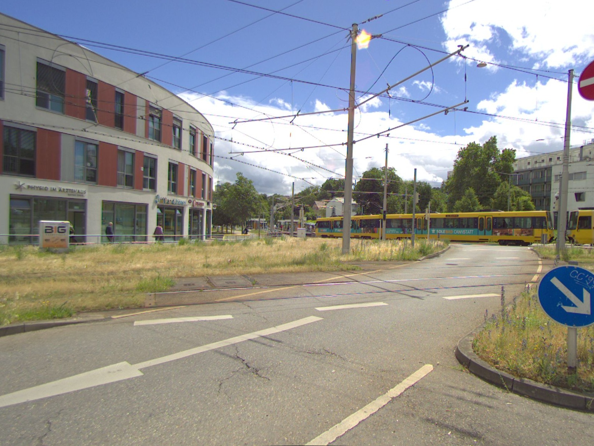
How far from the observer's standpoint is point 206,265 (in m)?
12.4

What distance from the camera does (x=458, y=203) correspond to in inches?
2570

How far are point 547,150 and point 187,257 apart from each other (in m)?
88.3

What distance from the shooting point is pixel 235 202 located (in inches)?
1769

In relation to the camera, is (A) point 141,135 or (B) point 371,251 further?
(A) point 141,135

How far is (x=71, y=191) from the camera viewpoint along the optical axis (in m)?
24.2

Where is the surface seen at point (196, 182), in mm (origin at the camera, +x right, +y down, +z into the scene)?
(-10444, -3997, 38451)

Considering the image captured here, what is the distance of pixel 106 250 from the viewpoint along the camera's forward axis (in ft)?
55.0

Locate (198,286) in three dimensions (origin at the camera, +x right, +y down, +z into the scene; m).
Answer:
(-2.25, 1.40, 8.48)

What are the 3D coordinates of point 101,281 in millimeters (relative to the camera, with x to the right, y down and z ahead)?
(-4665, 1337, 8927)

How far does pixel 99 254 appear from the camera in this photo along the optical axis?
49.8 ft

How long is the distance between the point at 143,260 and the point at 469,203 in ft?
203

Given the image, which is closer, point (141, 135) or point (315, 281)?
point (315, 281)

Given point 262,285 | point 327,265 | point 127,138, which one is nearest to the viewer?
point 262,285

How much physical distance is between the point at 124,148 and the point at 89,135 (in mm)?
2874

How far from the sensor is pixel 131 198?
28.5m

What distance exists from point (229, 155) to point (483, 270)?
1406 centimetres

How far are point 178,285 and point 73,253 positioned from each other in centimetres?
980

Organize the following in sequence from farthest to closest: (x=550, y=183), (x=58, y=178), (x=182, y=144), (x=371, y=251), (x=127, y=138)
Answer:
(x=550, y=183) → (x=182, y=144) → (x=127, y=138) → (x=58, y=178) → (x=371, y=251)

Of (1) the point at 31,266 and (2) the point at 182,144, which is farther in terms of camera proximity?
(2) the point at 182,144

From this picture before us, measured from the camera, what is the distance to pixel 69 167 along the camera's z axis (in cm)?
2407

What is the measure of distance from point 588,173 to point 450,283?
71.8 metres

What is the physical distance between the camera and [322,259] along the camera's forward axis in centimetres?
1422
